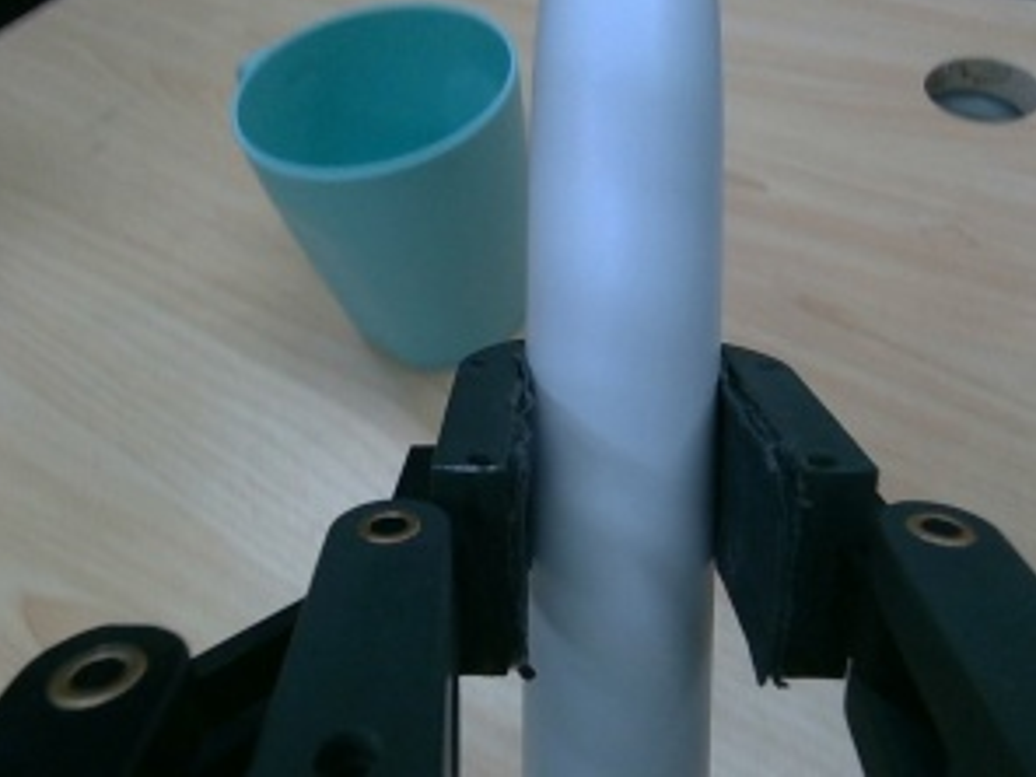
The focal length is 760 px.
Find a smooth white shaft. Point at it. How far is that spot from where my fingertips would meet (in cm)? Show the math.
Where the fingertips would meet: pixel (611, 400), depth ≈ 11.2 cm
Smooth white shaft: pixel (628, 85), depth ≈ 8.5 cm
Ahead = object depth - fingertip depth = 8.5 - 11.2 = -2.7 cm
Right of the fingertips ≈ 0.0 cm
Down from the fingertips ≈ -3.7 cm
Straight-line distance = √(ahead² + right² + down²) = √((-2.7)² + 0.0² + (-3.7)²) = 4.6 cm
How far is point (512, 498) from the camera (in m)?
0.074
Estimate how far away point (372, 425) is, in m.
0.270
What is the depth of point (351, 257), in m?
0.226
